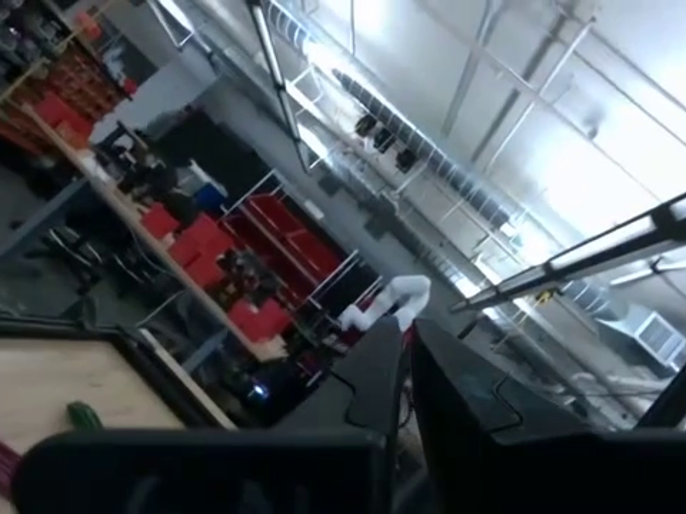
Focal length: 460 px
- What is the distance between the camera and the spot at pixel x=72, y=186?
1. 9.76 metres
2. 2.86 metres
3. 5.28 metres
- 2
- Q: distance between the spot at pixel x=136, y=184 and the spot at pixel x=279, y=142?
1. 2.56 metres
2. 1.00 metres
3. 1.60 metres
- 1
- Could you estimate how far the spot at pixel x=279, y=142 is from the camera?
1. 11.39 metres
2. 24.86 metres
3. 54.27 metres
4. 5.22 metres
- 4
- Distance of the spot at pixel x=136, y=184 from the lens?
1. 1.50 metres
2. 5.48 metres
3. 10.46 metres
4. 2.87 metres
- 4
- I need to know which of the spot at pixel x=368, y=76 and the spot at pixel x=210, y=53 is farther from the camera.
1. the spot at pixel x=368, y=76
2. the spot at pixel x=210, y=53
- 2
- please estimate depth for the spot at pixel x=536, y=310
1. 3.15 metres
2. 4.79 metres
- 2
